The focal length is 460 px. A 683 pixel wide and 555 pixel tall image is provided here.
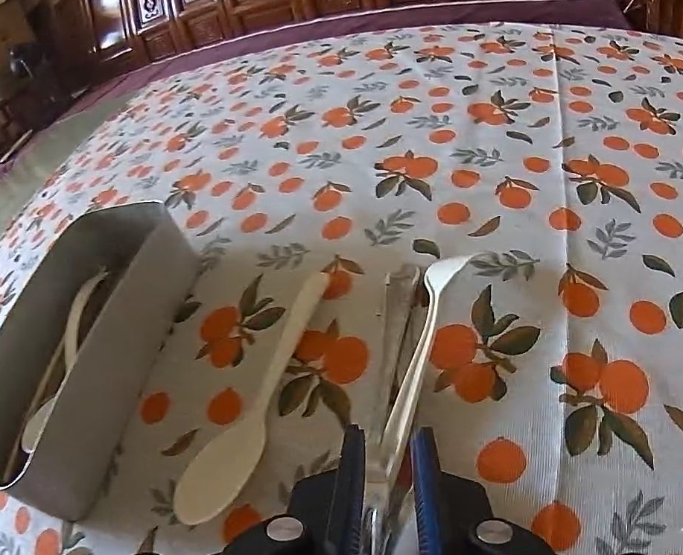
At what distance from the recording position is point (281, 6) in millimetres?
1227

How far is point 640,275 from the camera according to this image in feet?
0.705

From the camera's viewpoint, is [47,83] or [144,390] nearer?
[144,390]

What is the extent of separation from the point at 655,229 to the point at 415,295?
157 mm

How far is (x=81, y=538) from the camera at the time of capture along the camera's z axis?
20.0 centimetres

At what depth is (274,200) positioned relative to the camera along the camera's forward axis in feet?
1.149

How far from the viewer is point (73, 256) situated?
1.088 feet

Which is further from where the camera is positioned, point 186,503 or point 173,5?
point 173,5

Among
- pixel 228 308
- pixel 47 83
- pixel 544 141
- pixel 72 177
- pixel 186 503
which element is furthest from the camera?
pixel 47 83

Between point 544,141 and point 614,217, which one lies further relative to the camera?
point 544,141

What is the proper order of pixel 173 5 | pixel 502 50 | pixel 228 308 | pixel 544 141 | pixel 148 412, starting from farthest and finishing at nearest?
pixel 173 5 → pixel 502 50 → pixel 544 141 → pixel 228 308 → pixel 148 412

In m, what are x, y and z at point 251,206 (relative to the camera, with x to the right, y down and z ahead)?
(-0.071, -0.056, 0.355)

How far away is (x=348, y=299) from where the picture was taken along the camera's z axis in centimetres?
26.0

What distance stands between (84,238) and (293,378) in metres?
0.231

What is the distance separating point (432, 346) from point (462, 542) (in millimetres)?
154

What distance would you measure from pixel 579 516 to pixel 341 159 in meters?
0.305

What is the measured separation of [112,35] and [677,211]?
1964 millimetres

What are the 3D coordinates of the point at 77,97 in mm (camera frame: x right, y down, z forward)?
(-1119, -776, 1596)

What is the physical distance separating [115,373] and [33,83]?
6.224 feet

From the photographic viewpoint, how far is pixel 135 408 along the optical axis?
0.251m

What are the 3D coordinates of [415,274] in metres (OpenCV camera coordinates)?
(0.041, -0.002, 0.256)

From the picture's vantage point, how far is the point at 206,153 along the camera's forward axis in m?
0.453

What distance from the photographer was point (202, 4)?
130.7cm
